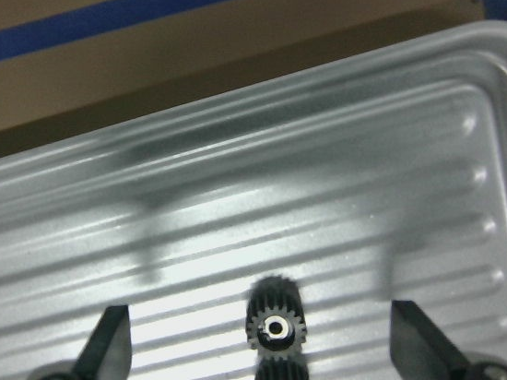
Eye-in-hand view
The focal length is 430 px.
check: width of the tiny gear at (276, 325) < 4 centimetres?
Answer:
yep
Estimate depth: the tiny gear at (276, 325).
Answer:
Somewhere near 16 centimetres.
